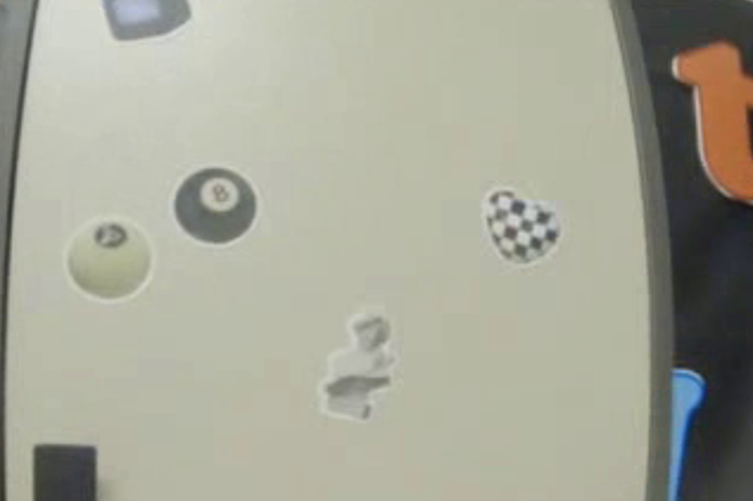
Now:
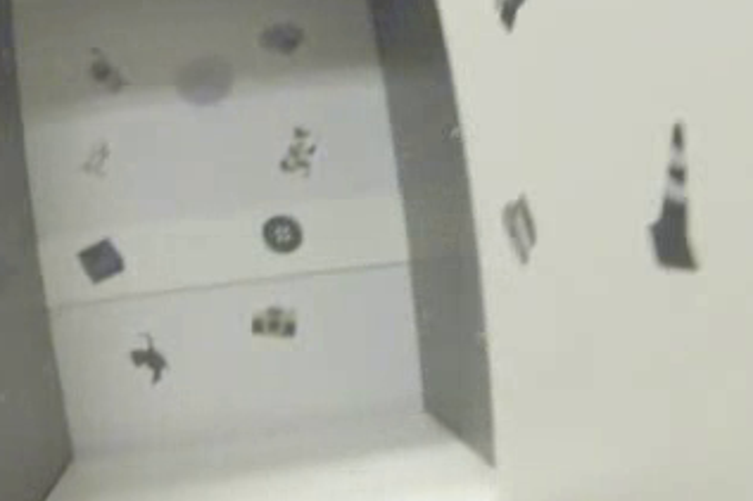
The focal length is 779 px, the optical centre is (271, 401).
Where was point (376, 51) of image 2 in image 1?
hidden
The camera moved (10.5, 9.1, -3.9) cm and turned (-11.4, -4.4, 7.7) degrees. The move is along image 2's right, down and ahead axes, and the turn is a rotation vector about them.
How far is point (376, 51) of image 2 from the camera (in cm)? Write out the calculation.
Match in image 1: hidden, so can't triangulate
Depth by eye ≈ 68.0 cm
